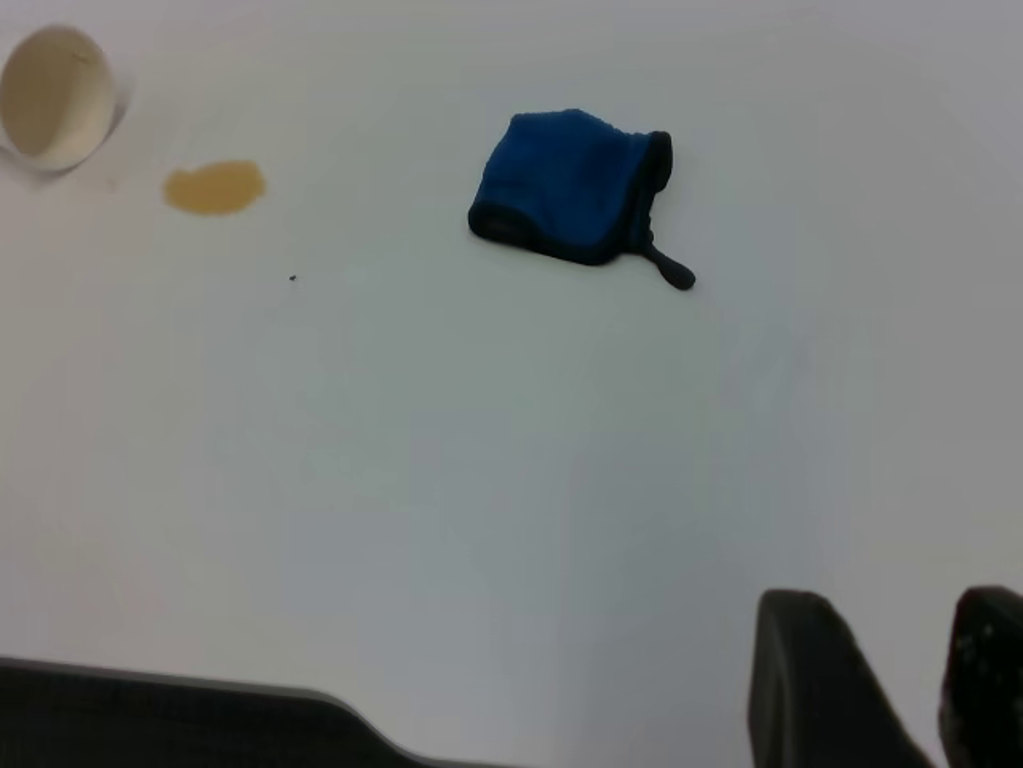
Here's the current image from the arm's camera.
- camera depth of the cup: 65.7 cm
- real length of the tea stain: 6.6 cm
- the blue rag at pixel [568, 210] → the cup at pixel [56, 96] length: 35.2 cm
